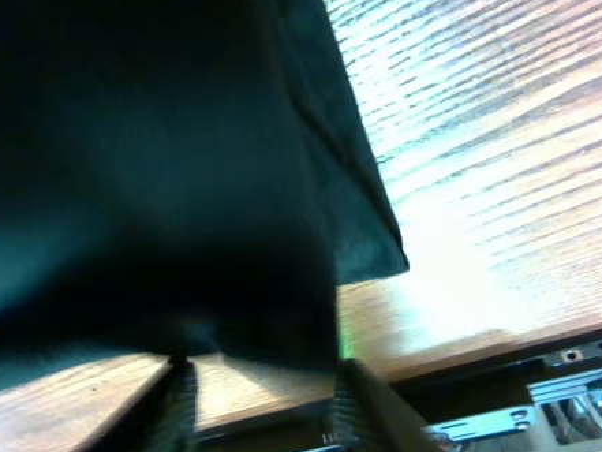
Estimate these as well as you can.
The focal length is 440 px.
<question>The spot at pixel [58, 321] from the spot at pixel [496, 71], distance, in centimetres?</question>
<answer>I get 14.7 cm.</answer>
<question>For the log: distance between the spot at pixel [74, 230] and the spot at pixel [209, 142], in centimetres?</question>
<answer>~4.5 cm</answer>
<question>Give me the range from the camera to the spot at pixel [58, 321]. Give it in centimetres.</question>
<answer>Approximately 14.3 cm.</answer>
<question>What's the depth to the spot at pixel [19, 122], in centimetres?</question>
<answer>8.2 cm from the camera.</answer>
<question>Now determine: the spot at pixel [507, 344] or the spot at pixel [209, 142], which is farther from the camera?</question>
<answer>The spot at pixel [507, 344], by depth.</answer>
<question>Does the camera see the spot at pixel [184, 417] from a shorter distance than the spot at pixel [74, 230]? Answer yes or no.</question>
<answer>Yes.</answer>
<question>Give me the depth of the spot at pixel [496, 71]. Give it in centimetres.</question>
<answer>Estimated at 9.8 cm.</answer>
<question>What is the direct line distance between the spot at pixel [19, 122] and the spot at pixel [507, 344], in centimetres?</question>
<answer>My estimate is 25.4 cm.</answer>
